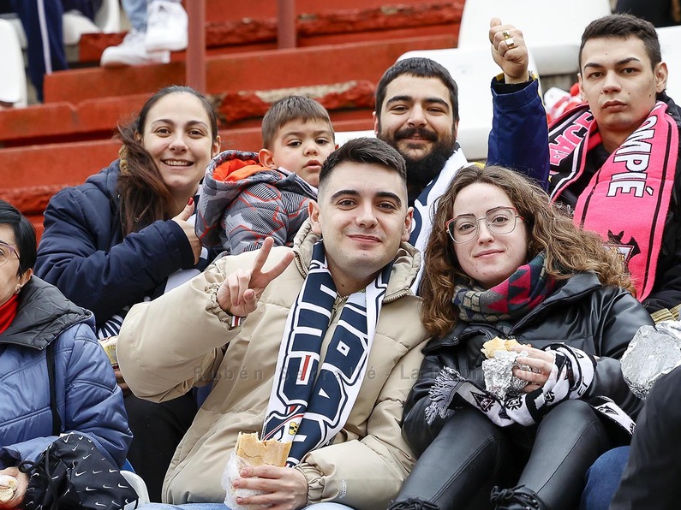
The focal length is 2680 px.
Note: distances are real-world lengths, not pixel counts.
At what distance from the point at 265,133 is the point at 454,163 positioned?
0.63m

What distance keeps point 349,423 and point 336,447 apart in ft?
1.02

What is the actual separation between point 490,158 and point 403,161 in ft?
2.69

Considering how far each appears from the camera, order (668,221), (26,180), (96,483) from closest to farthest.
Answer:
(96,483)
(668,221)
(26,180)

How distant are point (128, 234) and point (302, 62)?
325cm

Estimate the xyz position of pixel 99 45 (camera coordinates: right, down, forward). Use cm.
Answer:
(-99, -86, 1104)

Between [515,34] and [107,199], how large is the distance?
1.26m

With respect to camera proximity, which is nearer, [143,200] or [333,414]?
[333,414]

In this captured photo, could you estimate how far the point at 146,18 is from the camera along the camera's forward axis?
33.0 ft

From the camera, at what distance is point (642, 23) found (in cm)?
717

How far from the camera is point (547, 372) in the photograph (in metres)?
5.18

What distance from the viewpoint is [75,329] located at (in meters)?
5.94

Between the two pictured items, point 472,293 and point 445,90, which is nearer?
point 472,293

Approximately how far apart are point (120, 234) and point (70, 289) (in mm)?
434

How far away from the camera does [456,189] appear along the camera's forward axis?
6.08m

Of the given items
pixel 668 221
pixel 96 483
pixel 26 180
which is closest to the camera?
pixel 96 483

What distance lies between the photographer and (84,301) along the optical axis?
21.9 feet

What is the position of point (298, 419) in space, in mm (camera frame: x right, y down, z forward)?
(-87, 342, 5571)

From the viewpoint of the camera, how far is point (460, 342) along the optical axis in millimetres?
5701

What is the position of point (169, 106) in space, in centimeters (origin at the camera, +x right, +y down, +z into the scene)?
(-47, -41, 737)

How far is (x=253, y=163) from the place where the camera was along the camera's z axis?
22.9 ft

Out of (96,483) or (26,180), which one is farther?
(26,180)

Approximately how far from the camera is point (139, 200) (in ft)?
23.4
